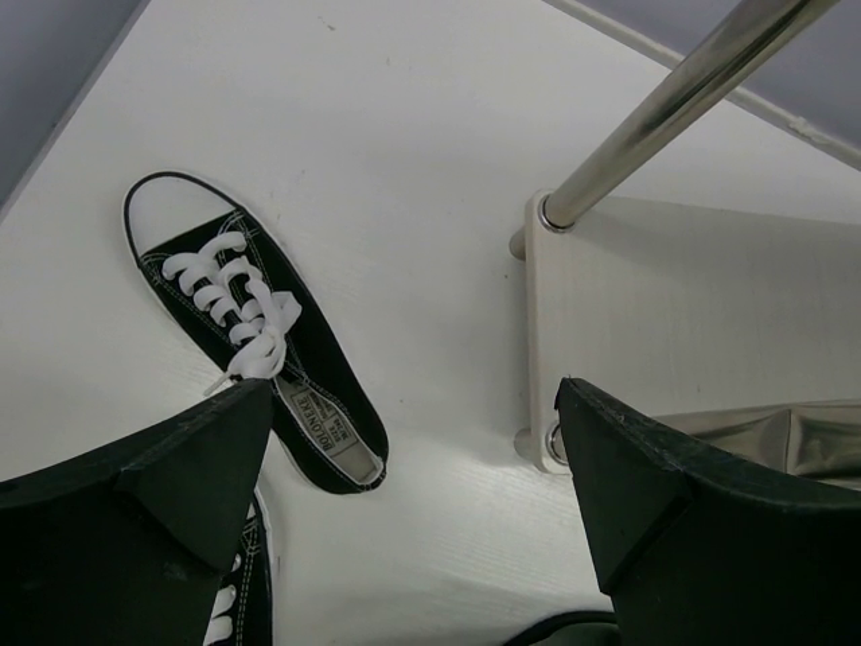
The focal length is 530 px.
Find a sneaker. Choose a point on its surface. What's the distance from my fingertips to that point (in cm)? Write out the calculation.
Where the fingertips would meet: pixel (413, 387), depth ≈ 14.9 cm
Sneaker: pixel (219, 275), depth ≈ 32.1 cm
Forward = object depth - fingertip depth = 32.1 - 14.9 = 17.2 cm
Right of the fingertips ≈ -12.5 cm
Down from the fingertips ≈ -5.0 cm
Total distance = √(forward² + right² + down²) = √(17.2² + (-12.5)² + (-5.0)²) = 21.8 cm
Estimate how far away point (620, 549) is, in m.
0.10
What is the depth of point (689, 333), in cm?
38.0
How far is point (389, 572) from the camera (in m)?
0.36
